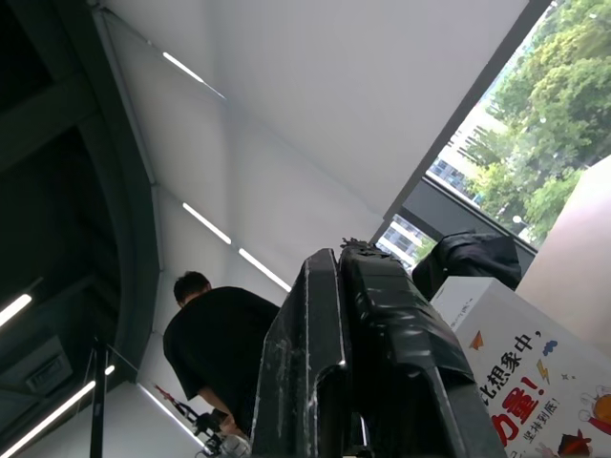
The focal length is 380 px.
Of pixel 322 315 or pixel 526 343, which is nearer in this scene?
pixel 322 315

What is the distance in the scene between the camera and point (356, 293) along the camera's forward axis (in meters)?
0.07

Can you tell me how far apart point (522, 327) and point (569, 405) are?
0.05 metres

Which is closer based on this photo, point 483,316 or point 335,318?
point 335,318

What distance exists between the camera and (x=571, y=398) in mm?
242

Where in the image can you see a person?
(215, 353)

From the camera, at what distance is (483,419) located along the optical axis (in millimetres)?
56

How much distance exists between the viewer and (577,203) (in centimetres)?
62.5

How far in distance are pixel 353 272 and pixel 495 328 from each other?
0.750 feet

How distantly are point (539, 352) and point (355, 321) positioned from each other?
24.6 centimetres

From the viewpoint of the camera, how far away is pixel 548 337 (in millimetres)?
250

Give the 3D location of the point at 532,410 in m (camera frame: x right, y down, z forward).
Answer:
(0.153, 0.120, 0.246)

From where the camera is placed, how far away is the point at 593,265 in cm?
45.3

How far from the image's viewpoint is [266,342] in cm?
6.7

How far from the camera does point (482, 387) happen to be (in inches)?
10.03

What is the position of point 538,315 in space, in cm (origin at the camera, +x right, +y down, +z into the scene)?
(16.2, 5.8, 25.4)

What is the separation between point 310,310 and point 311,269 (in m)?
0.01

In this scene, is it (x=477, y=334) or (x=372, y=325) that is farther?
(x=477, y=334)
